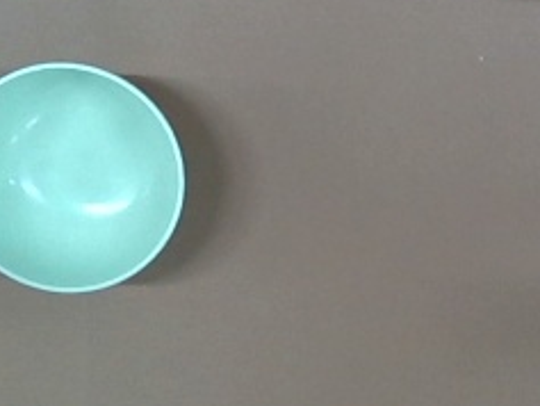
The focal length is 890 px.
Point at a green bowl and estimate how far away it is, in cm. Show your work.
Location: (62, 169)
Edges: (30, 283), (101, 71)
Size in pixels = sqrt((101 - 30)**2 + (283 - 71)**2) = 224 px
Real size ~ 13.3 cm
Depth = focal length * real size / size in pixels = 890 * 13.3 / 224 = 52.8 cm
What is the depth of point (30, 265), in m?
0.528
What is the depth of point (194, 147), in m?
0.564
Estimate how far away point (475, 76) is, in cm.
55.9
